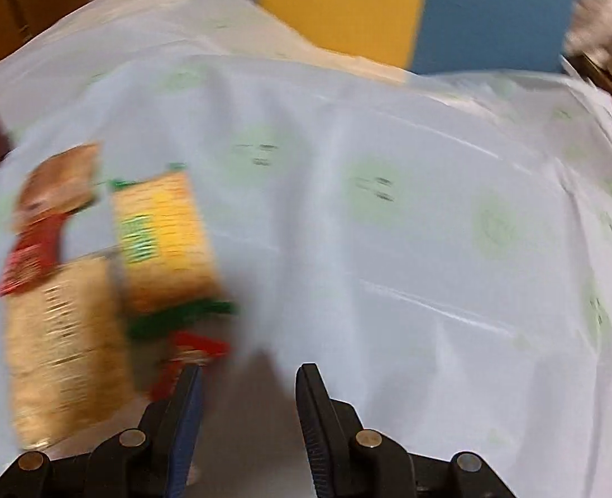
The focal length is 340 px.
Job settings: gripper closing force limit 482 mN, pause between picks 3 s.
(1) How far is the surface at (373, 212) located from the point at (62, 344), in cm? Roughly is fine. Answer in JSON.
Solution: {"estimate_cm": 20}
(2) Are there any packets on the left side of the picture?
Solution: Yes, there are several.
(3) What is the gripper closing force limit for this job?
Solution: 482 mN
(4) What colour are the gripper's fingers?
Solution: The gripper's fingers are black.
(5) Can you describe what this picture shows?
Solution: A blurry view past dark gripper fingers shows several packets lying on the left side of a pale cloth with faint green marks.
